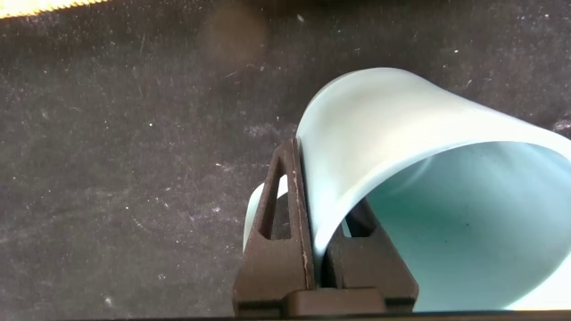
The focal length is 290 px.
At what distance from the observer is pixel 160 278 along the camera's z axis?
0.655 ft

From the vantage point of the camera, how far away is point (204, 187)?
17.5 cm

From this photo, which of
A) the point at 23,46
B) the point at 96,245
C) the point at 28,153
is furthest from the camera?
the point at 96,245

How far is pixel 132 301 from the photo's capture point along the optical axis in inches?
8.13

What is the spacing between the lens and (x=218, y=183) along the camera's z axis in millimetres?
175

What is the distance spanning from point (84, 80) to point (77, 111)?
17 millimetres

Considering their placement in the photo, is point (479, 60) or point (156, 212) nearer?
point (479, 60)

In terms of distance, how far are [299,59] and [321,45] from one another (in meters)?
0.013

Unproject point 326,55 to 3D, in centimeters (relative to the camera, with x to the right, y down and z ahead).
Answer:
(2.4, -5.4, 14.9)

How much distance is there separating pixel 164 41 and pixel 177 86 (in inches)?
0.87

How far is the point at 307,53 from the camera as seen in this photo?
148 millimetres

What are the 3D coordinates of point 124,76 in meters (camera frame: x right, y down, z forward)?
(-0.080, -0.043, 0.147)

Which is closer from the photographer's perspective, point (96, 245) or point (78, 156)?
point (78, 156)

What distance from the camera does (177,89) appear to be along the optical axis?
0.496 feet

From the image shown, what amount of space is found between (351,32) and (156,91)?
105 millimetres

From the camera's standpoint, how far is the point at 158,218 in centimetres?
18.1

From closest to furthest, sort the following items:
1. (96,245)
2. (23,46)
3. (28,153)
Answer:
(23,46)
(28,153)
(96,245)

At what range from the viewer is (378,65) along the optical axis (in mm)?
153

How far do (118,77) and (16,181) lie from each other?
9.0 cm

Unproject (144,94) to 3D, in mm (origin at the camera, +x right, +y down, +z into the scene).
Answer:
(-71, -34, 151)

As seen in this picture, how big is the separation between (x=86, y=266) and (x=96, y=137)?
0.094 metres

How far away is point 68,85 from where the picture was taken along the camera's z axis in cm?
14.7

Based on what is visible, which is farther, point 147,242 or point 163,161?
point 147,242
